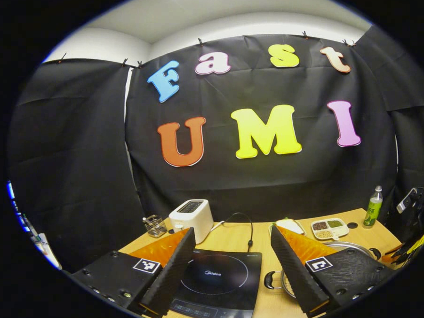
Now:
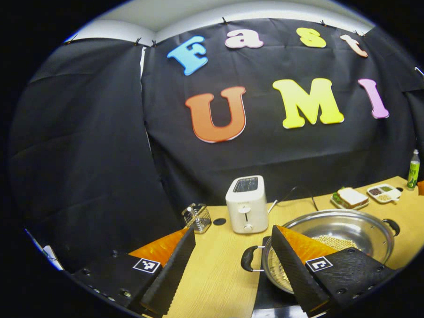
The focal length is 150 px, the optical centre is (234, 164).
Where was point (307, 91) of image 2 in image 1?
[264, 121]
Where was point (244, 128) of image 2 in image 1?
[201, 157]
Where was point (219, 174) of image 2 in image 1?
[181, 193]
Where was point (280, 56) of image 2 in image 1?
[244, 81]
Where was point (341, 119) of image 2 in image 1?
[298, 149]
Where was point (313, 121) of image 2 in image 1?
[266, 151]
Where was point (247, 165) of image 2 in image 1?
[203, 188]
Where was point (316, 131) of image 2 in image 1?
[271, 161]
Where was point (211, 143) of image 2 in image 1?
[176, 167]
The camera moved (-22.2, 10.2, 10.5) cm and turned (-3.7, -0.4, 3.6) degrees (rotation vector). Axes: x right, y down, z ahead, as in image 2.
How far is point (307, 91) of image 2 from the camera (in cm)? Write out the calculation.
In image 1: (264, 121)
Lens distortion: too large to triangulate
Estimated depth ≈ 61.6 cm
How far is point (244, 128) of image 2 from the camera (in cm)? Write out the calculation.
In image 1: (201, 157)
Lens distortion: too large to triangulate
Estimated depth ≈ 69.2 cm
